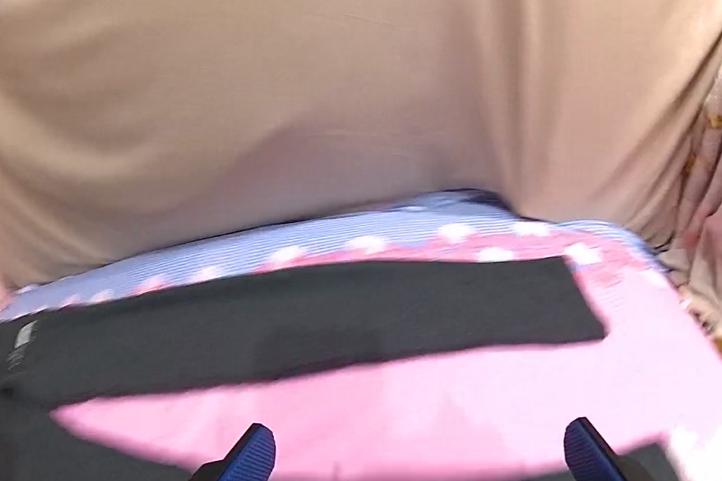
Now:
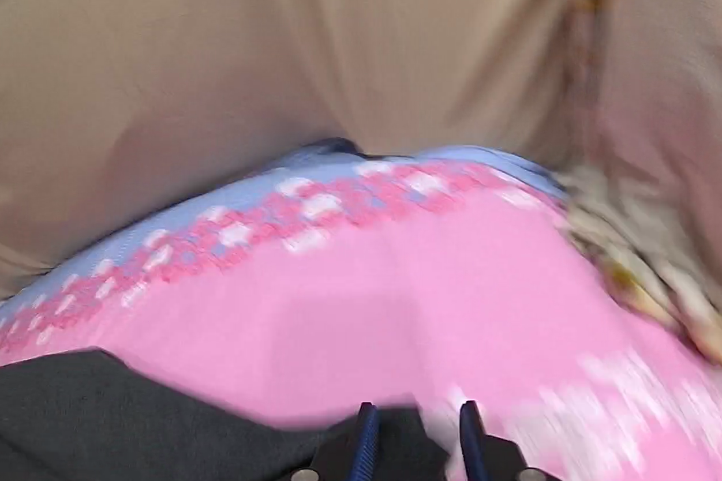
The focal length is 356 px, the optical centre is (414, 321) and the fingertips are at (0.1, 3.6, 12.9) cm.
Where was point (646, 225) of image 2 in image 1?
out of view
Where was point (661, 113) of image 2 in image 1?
out of view
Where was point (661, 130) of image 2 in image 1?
out of view
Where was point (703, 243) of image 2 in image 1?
out of view
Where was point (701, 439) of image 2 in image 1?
out of view
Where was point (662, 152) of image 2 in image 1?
out of view
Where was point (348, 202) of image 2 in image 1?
[523, 259]
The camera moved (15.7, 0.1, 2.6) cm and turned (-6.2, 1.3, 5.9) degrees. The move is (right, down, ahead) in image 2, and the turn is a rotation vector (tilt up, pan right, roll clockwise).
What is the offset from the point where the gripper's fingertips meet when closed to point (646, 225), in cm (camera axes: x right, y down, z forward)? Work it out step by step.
Match in image 1: out of view, so can't triangulate
Depth ≈ 25.2 cm
Right of the camera ≈ 20.0 cm
Down from the camera ≈ -8.3 cm
Offset = (right, down, depth) − fingertips = (20.0, -8.3, 25.2) − (0.1, 3.6, 12.9) = (19.9, -11.9, 12.3) cm
Would closing now pinch that exact spot? no
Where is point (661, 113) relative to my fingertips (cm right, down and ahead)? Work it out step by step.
Match in image 1: out of view, so can't triangulate
Depth ≈ 18.2 cm
Right of the camera ≈ 18.3 cm
Down from the camera ≈ -15.5 cm
Offset = (right, down, depth) − fingertips = (18.3, -15.5, 18.2) − (0.1, 3.6, 12.9) = (18.2, -19.1, 5.3) cm
Would closing now pinch that exact spot? no
